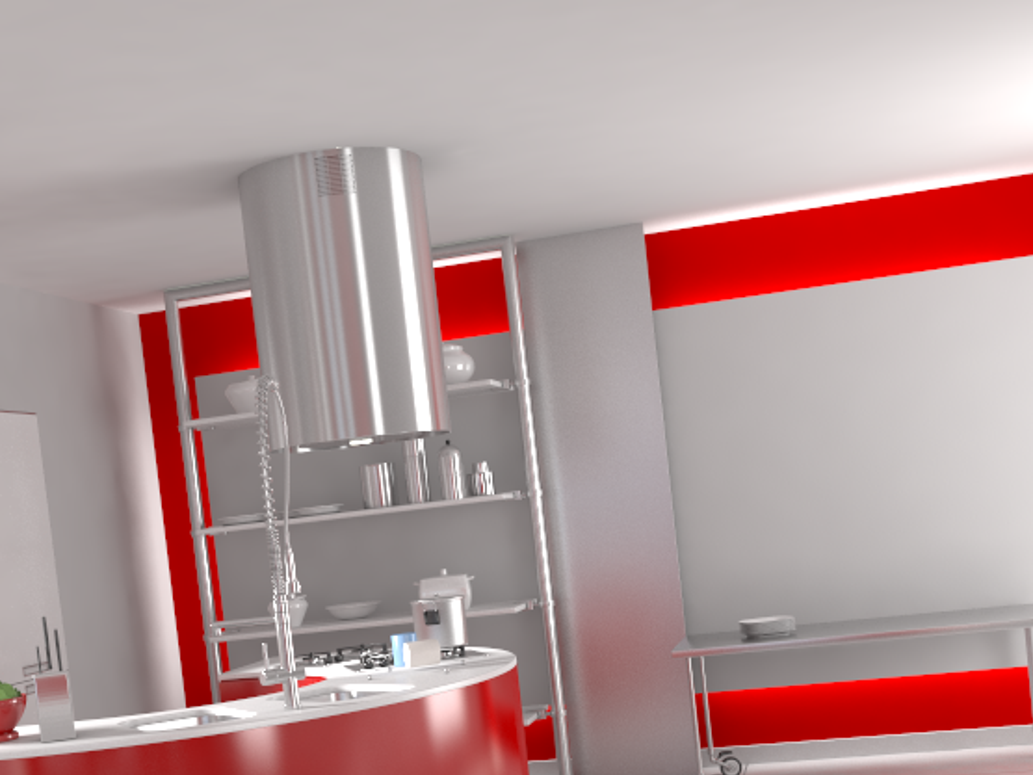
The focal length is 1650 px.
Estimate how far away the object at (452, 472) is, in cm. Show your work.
Endpoints: (449, 443), (454, 500)
Actual size ≈ 26.2 cm
Apparent size = √((454 − 449)² + (500 − 443)²) = 57 px
Depth = focal length × actual size / apparent size = 1650 × 26.2 / 57 = 758.4 cm
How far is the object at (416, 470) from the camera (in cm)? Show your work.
Endpoints: (413, 438), (419, 503)
Actual size ≈ 30.4 cm
Apparent size = √((419 − 413)² + (503 − 438)²) = 65 px
Depth = focal length × actual size / apparent size = 1650 × 30.4 / 65 = 771.7 cm
